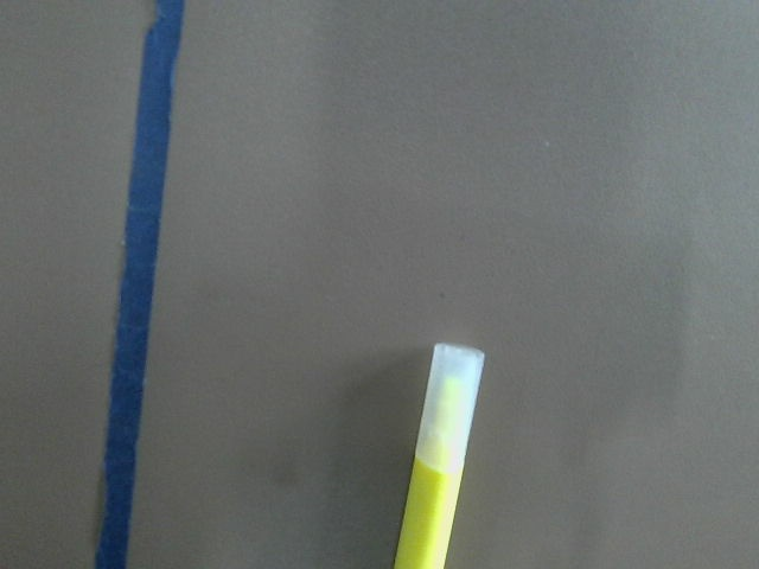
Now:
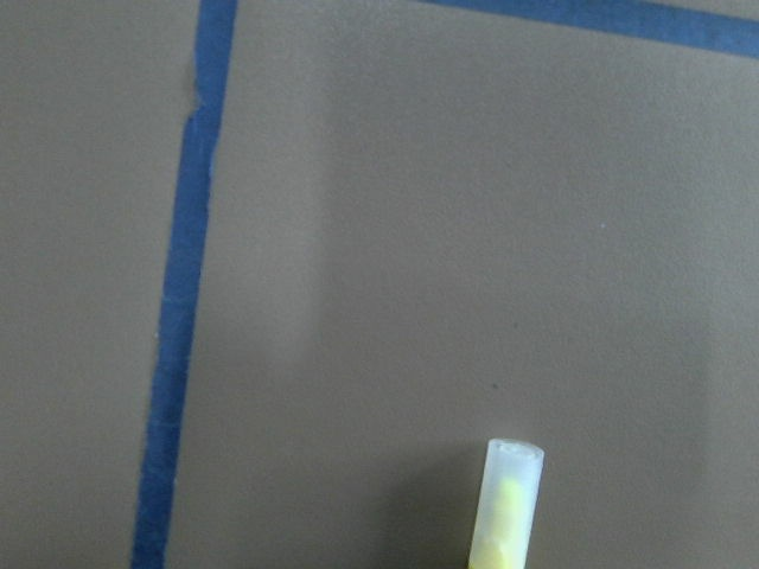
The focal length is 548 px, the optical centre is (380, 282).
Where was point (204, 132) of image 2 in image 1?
[164, 44]
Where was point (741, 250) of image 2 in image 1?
[676, 170]
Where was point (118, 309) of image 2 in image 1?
[84, 217]
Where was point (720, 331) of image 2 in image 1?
[652, 245]
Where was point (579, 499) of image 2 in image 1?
[518, 398]
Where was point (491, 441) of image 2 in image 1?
[437, 345]
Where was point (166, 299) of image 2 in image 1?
[131, 208]
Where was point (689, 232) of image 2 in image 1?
[628, 152]
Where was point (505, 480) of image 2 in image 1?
[448, 379]
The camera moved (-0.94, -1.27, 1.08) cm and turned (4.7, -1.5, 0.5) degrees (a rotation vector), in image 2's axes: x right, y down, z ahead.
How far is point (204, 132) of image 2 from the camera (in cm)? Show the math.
Same point in image 1: (164, 44)
Lens distortion: small
With the camera's turn undone = (164, 44) rotated by (-4.7, 1.5, -0.5) degrees = (185, 99)
Parallax in y = 99 - 132 = -33 px
Pixels from centre = 99 - 282 = -183 px
Depth = (focal length * move down - pixels from centre * move ahead) / parallax = (548 * (-1.27) - (-183) * 1.08) / (-33) = (-695.96 - (-197.64)) / (-33) = -498.32 / (-33) = 15.1 cm
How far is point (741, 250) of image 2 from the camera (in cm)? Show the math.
Same point in image 1: (676, 170)
Lens distortion: small
With the camera's turn undone = (676, 170) rotated by (-4.7, 1.5, -0.5) degrees = (690, 212)
Parallax in x = 690 - 741 = -51 px
Pixels from centre = 690 - 380 = 310 px
Depth = (focal length * move right - pixels from centre * move ahead) / parallax = (548 * (-0.94) - 310 * 1.08) / (-51) = (-515.12 - 334.8) / (-51) = -849.92 / (-51) = 16.7 cm
